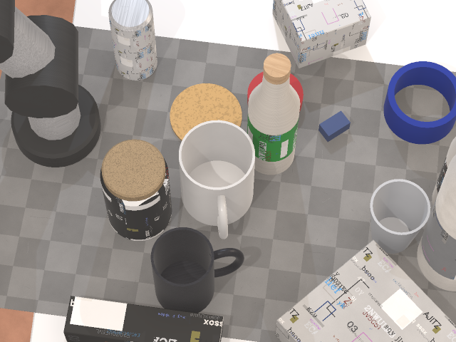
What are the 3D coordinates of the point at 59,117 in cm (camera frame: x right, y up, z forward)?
(-20.0, 6.3, 161.2)

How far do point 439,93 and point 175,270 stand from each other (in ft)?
1.343

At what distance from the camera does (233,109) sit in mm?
1714

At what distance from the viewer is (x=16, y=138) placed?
5.467ft

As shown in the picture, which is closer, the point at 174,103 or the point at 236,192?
the point at 236,192

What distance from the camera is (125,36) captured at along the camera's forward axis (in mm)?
1627

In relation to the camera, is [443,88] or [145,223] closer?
[145,223]

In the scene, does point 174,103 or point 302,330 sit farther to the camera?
point 174,103

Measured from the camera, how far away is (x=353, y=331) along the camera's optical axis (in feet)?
5.051

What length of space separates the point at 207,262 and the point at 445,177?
1.038 ft

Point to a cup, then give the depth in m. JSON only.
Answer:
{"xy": [397, 214], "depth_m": 1.646}

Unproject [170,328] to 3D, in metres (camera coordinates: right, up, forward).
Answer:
(-0.066, -0.181, 1.561)

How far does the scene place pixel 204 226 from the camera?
1.654m

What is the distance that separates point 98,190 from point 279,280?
0.820 feet

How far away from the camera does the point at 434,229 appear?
4.987ft

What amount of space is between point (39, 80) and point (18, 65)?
3.0 centimetres

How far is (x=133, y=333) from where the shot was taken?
1.558 meters

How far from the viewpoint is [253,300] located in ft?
5.303

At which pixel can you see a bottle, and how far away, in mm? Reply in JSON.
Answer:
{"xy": [273, 117], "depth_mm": 1545}
